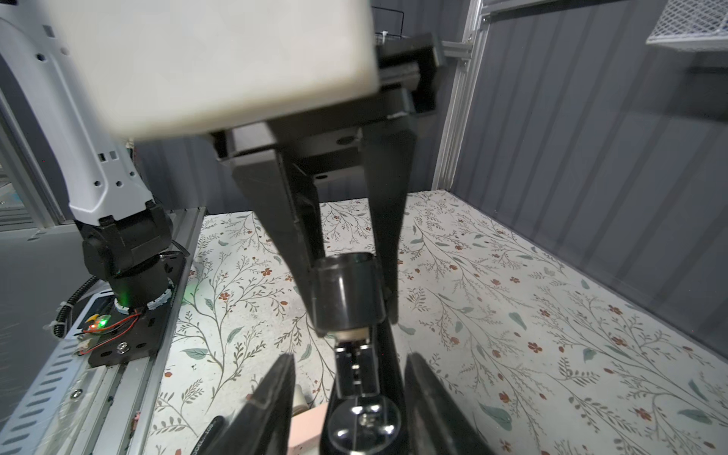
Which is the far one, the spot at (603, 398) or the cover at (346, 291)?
My answer is the spot at (603, 398).
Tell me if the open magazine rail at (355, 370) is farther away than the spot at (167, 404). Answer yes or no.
No.
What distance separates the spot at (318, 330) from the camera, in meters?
I'd estimate 0.096 meters.
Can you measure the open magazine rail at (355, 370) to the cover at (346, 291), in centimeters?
My estimate is 2.3 centimeters.
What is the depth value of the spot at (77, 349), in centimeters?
That's 31.0 centimeters.
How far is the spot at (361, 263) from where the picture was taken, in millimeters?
I'd estimate 94 millimeters.
